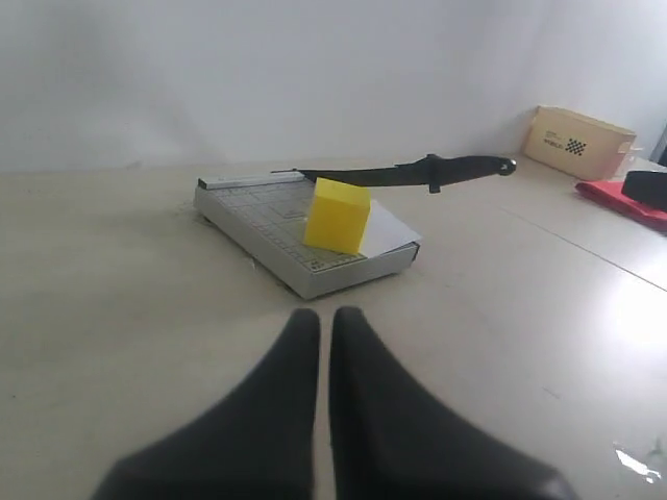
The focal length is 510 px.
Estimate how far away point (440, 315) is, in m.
0.546
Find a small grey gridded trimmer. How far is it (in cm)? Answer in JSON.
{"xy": [261, 213], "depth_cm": 59.7}
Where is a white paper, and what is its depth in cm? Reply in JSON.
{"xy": [391, 227], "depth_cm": 63.9}
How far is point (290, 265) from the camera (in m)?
0.518
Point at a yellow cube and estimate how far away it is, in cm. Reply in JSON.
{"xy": [336, 216], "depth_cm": 53.5}
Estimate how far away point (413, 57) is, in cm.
98.0
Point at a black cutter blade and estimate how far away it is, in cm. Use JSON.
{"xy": [417, 172], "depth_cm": 60.6}
